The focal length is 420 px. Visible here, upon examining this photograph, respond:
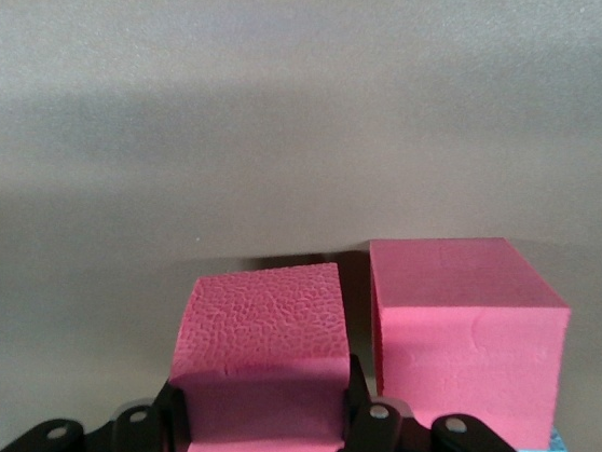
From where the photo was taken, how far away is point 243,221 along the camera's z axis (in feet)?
0.647

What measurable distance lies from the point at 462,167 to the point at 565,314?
0.233ft

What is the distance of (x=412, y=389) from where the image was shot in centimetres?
15.0

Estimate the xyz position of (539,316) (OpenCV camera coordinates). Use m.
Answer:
(0.077, 0.029, 0.135)

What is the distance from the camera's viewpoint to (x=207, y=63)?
0.174 metres

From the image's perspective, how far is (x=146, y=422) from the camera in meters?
0.110

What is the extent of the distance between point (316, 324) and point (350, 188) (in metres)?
0.067

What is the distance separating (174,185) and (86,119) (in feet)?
0.162

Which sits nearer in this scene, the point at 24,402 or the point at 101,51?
the point at 101,51

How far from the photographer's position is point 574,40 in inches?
6.17

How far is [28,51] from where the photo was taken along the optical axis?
0.181 meters

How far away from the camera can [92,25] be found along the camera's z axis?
6.85 inches

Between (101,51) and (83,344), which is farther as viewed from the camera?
(83,344)

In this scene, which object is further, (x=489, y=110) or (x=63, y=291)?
(x=63, y=291)

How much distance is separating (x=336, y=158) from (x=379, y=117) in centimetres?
2.5

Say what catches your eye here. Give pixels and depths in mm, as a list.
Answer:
- red block (263, 330): 146 mm

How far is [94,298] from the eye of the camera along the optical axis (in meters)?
0.223

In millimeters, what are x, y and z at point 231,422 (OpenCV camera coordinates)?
(-23, 64, 136)
